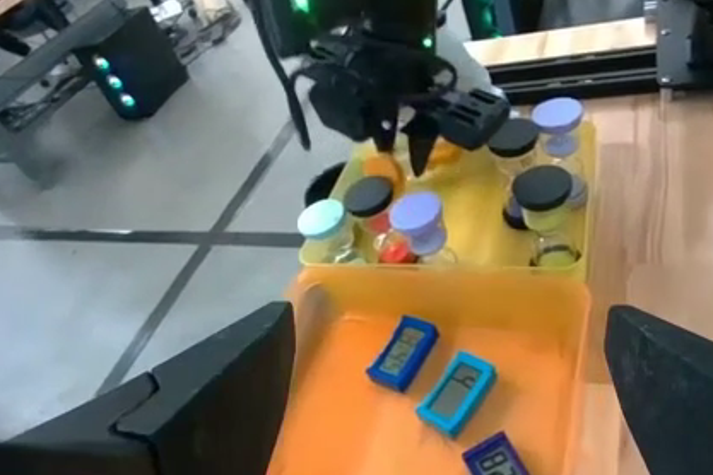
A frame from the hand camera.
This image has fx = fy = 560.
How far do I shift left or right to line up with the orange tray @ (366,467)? About 44 mm to the left, I think.
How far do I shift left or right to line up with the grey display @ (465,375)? About 32 mm to the right, I think.
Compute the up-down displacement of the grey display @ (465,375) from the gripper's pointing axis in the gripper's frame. Move 189 mm down.
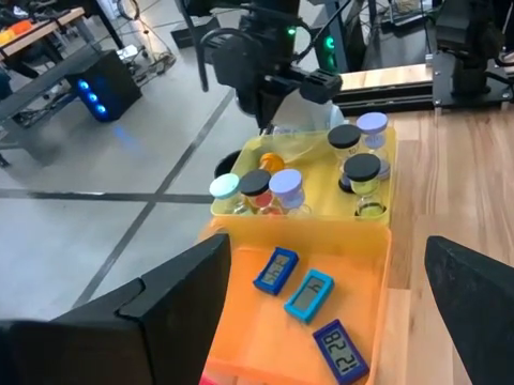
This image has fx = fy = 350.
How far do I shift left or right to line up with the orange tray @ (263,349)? About 56 mm to the left, I think.
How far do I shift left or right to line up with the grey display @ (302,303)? About 12 mm to the left, I think.
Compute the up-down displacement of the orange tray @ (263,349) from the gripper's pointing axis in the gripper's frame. Move 251 mm down.
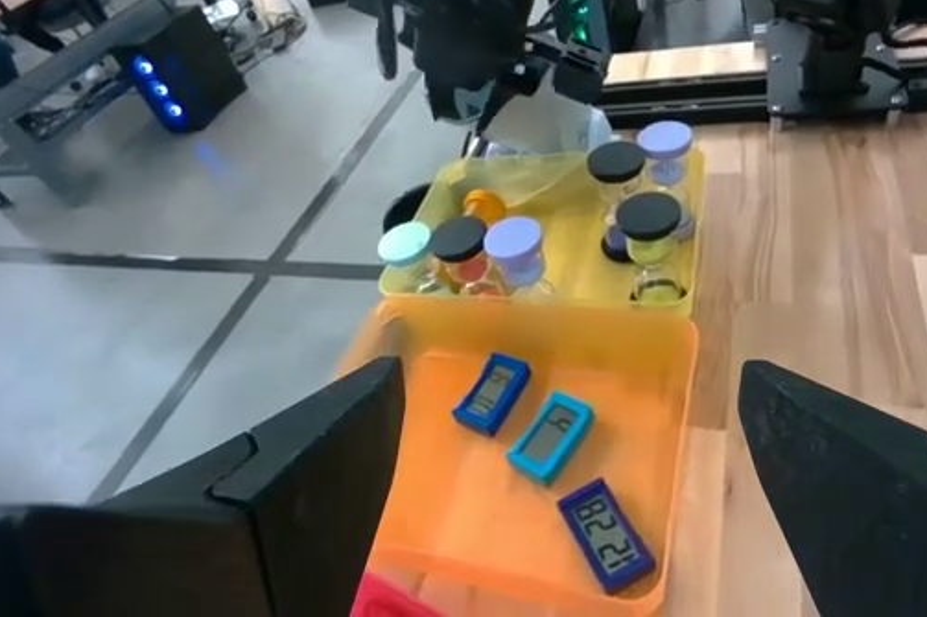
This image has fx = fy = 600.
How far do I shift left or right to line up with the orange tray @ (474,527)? About 47 mm to the left, I think.
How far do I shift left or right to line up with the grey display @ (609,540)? About 38 mm to the right, I think.
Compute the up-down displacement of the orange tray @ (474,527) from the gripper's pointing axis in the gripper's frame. Move 231 mm down.
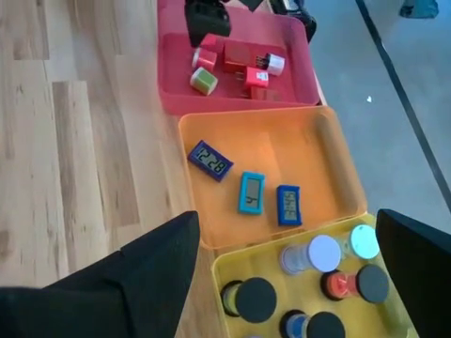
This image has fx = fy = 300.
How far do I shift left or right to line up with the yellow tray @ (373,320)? About 156 mm to the right, I think.
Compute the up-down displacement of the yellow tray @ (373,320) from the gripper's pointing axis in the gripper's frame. Move 325 mm down.
